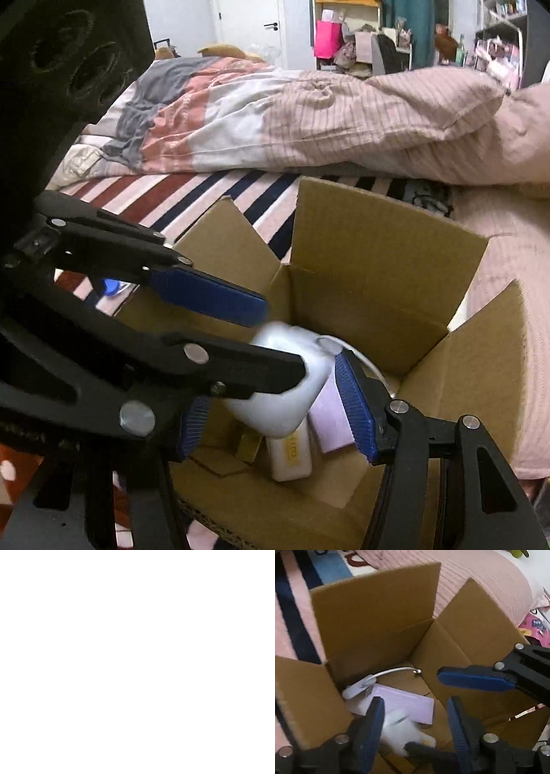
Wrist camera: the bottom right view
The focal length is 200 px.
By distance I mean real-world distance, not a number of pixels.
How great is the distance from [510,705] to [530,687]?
0.07m

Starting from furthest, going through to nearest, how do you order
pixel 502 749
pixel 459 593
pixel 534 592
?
pixel 534 592 → pixel 459 593 → pixel 502 749

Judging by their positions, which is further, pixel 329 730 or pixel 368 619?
pixel 368 619

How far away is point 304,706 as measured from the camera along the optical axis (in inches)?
4.05

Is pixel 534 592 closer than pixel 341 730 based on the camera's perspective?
No

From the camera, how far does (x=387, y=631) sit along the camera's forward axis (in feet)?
0.65

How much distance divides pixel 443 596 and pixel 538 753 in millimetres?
301

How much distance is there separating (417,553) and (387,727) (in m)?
0.33

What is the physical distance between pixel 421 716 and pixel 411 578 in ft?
0.55

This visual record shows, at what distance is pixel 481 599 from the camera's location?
177mm

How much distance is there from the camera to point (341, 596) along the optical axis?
13.4 cm

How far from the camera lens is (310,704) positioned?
0.11 meters

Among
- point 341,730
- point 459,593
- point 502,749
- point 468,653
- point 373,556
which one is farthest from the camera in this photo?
point 373,556

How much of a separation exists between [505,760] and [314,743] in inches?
3.64

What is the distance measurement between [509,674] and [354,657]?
0.476 ft

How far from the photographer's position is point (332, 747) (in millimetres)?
72

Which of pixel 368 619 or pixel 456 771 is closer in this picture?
pixel 456 771

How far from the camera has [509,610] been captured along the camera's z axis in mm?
345

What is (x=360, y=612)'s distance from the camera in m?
0.16

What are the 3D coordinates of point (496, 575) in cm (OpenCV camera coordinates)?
(17.7, -18.0, 35.6)

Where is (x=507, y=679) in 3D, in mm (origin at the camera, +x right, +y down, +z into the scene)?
(68, 13, 129)

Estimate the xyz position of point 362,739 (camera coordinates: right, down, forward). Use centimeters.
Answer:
(-2.3, 3.5, 8.2)

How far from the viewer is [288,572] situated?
31.0cm
